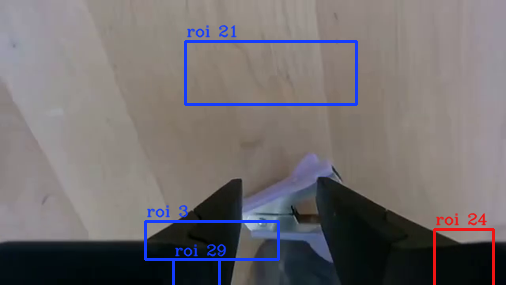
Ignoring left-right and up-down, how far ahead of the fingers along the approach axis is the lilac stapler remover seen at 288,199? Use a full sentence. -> Along where the gripper points, the separation between its tips and the lilac stapler remover seen at 288,199 is 8 millimetres.
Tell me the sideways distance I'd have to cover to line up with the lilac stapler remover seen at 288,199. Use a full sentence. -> Lining my fingers up with the lilac stapler remover seen at 288,199 takes a sideways move of 6 millimetres to the right.
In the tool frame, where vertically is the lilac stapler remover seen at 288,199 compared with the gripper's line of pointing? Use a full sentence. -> According to the wrist camera, the lilac stapler remover seen at 288,199 sits relative to the claw's center line at 11 millimetres down.
